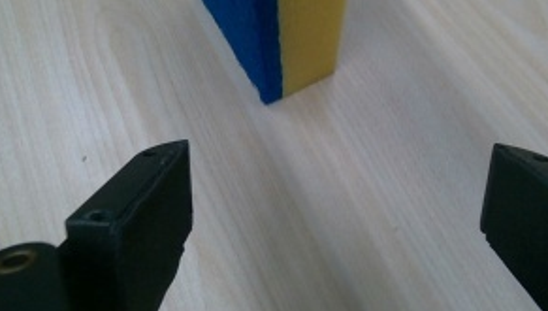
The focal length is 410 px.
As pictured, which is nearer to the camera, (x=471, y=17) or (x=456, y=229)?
(x=456, y=229)

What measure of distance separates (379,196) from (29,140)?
0.469 ft

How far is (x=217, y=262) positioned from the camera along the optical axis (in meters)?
0.153

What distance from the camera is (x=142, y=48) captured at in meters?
0.181

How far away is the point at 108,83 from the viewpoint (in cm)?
17.7

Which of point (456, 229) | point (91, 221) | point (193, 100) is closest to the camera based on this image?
point (91, 221)

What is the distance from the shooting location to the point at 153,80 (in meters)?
0.177

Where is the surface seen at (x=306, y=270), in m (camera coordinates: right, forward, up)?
(0.012, 0.150, -0.041)

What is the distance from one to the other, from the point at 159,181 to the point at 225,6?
9.1cm

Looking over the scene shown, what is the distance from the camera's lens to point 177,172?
89 millimetres

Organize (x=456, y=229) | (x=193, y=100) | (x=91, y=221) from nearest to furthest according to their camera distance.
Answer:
(x=91, y=221)
(x=456, y=229)
(x=193, y=100)

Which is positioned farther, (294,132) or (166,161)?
(294,132)

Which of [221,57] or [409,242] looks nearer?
[409,242]

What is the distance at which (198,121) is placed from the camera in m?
0.170

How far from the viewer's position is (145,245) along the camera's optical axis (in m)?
0.075

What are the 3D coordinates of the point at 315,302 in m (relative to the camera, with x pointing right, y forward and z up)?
(0.015, 0.147, -0.052)

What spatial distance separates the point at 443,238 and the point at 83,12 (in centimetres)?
18.3

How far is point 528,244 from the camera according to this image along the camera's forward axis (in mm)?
80

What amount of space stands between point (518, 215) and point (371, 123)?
0.086m

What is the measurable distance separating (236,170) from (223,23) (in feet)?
0.199

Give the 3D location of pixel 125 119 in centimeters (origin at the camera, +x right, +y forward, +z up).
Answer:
(-6.1, 17.2, 1.5)

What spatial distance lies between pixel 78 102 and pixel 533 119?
0.618 feet

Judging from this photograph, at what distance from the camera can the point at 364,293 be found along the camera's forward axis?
14.6 cm
